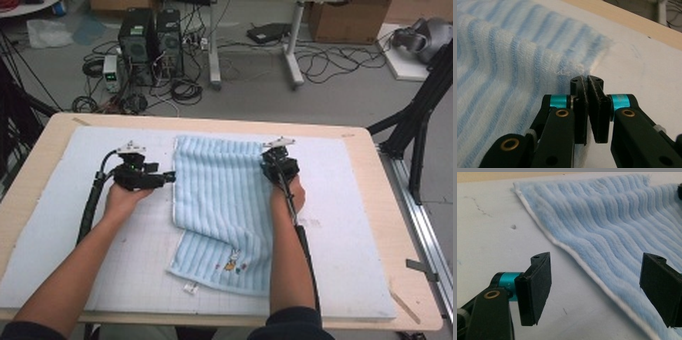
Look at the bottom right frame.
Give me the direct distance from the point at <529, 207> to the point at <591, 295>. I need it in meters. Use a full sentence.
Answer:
From the point at <529, 207> to the point at <591, 295> it is 0.126 m.
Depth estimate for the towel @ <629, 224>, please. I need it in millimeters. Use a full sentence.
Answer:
The distance between the lens and the towel @ <629, 224> is 197 mm.
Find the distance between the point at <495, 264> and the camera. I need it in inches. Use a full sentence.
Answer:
The z-distance from the camera to the point at <495, 264> is 5.3 in.
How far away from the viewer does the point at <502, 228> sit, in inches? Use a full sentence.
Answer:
Measured from the camera, the point at <502, 228> is 6.3 in away.
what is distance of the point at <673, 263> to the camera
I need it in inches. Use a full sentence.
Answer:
From where the picture was taken, the point at <673, 263> is about 6.6 in away.
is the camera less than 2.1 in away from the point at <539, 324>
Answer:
No
